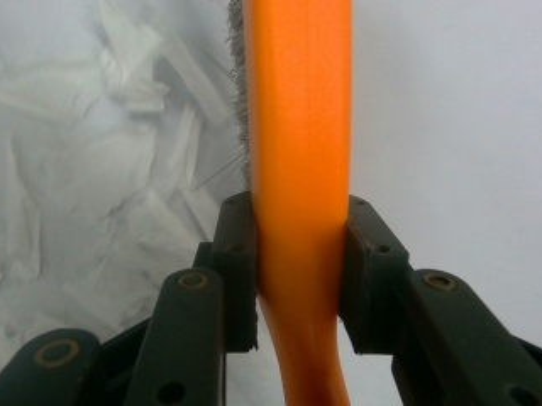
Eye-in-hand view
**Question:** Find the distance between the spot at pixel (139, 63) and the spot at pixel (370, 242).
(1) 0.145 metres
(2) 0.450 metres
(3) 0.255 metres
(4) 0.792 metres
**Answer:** 1

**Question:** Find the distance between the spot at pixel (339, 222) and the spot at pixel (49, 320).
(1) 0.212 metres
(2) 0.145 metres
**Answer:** 2

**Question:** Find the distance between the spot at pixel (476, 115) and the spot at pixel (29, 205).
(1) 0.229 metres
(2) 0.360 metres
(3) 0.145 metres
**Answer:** 1

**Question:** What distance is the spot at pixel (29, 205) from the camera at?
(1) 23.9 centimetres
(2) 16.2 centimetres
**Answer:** 2

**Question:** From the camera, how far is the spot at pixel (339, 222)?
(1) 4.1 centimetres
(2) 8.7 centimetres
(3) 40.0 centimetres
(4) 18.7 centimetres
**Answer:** 2

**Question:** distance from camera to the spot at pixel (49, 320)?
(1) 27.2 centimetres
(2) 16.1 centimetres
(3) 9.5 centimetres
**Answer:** 2

